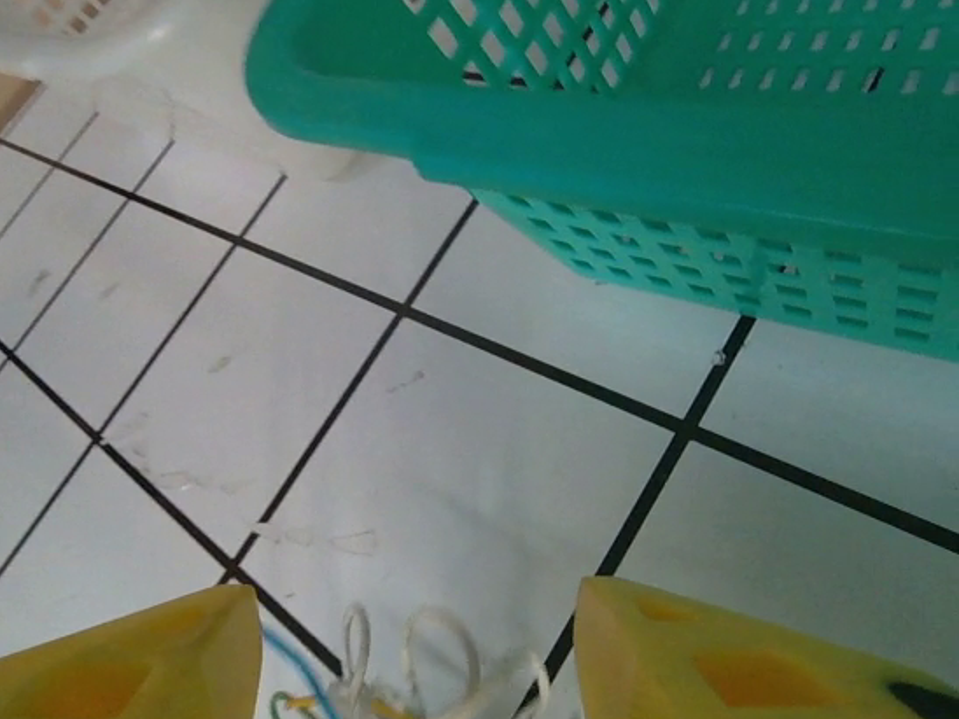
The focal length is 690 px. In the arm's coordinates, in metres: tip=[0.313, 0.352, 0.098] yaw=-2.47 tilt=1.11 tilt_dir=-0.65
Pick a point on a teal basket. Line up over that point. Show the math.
Teal basket: pixel (716, 119)
Going straight down, the gripper lands at: (580, 700)
Error right in the image ≈ 0.053 m
Error up in the image ≈ 0.046 m
Image right, in the arm's axes = (cos(yaw), sin(yaw)) = (cos(-2.47), sin(-2.47)) = (-0.783, -0.622)
Image up, in the arm's axes = (-sin(yaw), cos(yaw)) = (0.622, -0.783)
Move = error right × image right + error up × image up = 0.053 × (-0.783, -0.622) + 0.046 × (0.622, -0.783) = (-0.013, -0.069) m
Goal = tip + move = (0.313, 0.352) + (-0.013, -0.069) = (0.300, 0.283) m
Length of the move = √((-0.013)² + (-0.069)²) = 0.070 m
Lined up already (within 0.02 m)? 0.070 ≥ 0.02, so no
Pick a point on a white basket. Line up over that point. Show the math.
White basket: pixel (137, 25)
Going straight down, the gripper lands at: (580, 700)
Error right in the image ≈ -0.062 m
Error up in the image ≈ 0.149 m
Image right, in the arm's axes = (cos(yaw), sin(yaw)) = (cos(-2.47), sin(-2.47)) = (-0.783, -0.622)
Image up, in the arm's axes = (-sin(yaw), cos(yaw)) = (0.622, -0.783)
Move = error right × image right + error up × image up = -0.062 × (-0.783, -0.622) + 0.149 × (0.622, -0.783) = (0.141, -0.078) m
Goal = tip + move = (0.313, 0.352) + (0.141, -0.078) = (0.454, 0.274) m
Length of the move = √(0.141² + (-0.078)²) = 0.161 m
Lined up already (within 0.02 m)? 0.161 ≥ 0.02, so no
